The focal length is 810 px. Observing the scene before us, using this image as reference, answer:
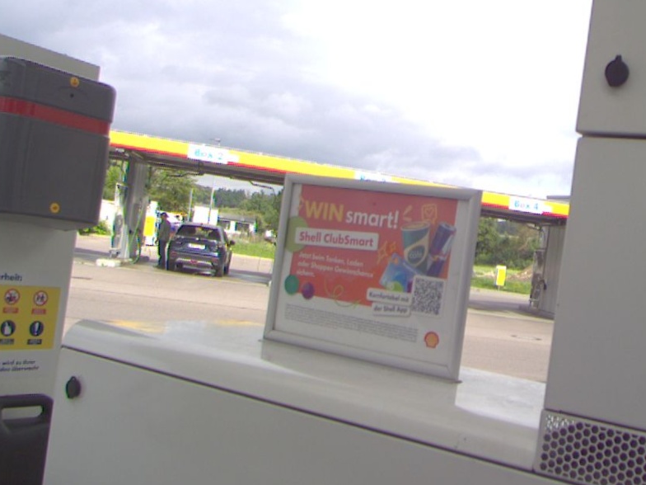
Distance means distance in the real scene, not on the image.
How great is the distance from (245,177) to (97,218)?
28.6 meters

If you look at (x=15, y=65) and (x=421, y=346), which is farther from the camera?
(x=421, y=346)

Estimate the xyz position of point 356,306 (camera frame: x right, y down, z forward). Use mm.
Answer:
(981, 1689, 22406)

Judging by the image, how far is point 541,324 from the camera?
23.9 m

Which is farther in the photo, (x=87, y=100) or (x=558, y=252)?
(x=558, y=252)

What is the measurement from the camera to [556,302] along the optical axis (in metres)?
27.4

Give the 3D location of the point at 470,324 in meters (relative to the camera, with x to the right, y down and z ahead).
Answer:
(4.05, 2.16, 21.92)

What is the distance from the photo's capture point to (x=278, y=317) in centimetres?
1712

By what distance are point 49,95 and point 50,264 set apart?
0.47 meters

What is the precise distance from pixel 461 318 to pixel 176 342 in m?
12.2

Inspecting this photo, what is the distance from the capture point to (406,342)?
15.7 meters

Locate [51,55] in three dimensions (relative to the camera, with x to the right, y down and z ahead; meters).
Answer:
(-0.70, -0.47, 2.33)

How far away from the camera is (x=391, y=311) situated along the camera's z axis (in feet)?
73.9

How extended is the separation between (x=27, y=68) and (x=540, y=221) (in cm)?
2723

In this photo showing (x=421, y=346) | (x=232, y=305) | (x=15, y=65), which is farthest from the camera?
(x=232, y=305)

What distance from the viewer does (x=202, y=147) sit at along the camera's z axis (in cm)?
2471

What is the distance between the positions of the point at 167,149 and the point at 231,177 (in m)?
3.42

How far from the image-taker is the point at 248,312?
1751 cm

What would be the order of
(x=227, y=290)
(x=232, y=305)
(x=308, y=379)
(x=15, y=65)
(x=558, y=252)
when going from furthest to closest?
(x=558, y=252) → (x=227, y=290) → (x=232, y=305) → (x=308, y=379) → (x=15, y=65)

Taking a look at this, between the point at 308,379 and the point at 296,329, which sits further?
the point at 296,329

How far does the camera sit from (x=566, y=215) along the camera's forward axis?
988 inches

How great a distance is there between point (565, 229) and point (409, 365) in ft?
53.8

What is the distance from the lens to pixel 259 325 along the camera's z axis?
51.5 ft
